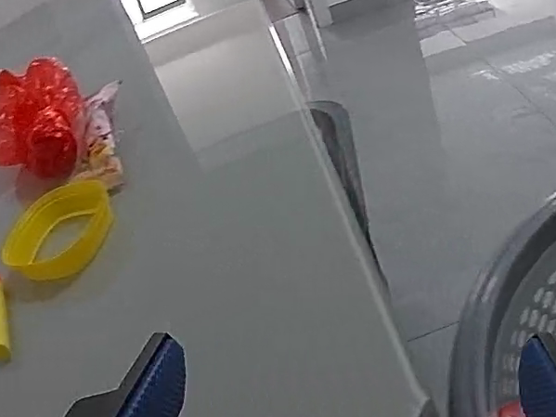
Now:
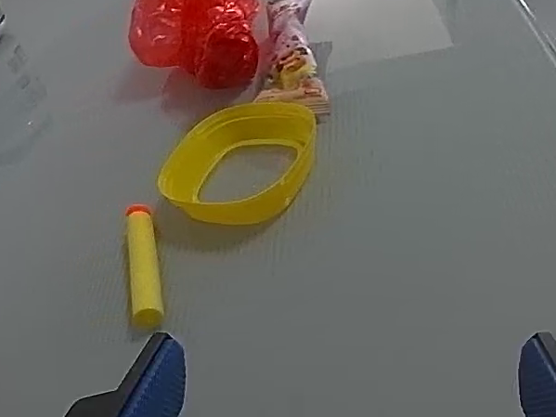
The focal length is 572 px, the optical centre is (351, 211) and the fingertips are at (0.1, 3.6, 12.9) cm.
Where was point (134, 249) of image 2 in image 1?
out of view
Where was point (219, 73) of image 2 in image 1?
[46, 165]
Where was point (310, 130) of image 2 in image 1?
[104, 199]
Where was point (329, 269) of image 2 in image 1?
[118, 299]
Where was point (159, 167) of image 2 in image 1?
[3, 243]
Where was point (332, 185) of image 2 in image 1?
[128, 240]
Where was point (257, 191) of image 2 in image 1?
[66, 249]
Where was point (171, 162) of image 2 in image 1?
[11, 239]
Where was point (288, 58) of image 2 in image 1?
[94, 144]
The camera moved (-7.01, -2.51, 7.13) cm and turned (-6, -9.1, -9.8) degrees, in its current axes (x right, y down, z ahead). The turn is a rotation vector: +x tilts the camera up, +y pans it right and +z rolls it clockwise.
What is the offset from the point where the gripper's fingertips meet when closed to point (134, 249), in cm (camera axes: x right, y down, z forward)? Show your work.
Same point in image 1: out of view, so can't triangulate
Depth by eye ≈ 24.0 cm
Right of the camera ≈ -9.6 cm
Down from the camera ≈ 1.7 cm
Offset = (right, down, depth) − fingertips = (-9.6, 1.7, 24.0) − (0.1, 3.6, 12.9) = (-9.7, -1.9, 11.1) cm
If I closed now, would that point be between the fingertips? no
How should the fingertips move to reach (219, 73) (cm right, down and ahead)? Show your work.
Same point in image 1: (46, 165)
Lens distortion: too large to triangulate
Depth by eye ≈ 32.9 cm
Right of the camera ≈ -7.9 cm
Down from the camera ≈ -8.2 cm
Offset = (right, down, depth) − fingertips = (-7.9, -8.2, 32.9) − (0.1, 3.6, 12.9) = (-8.0, -11.8, 20.0) cm
If I closed now, would that point be between the fingertips? no
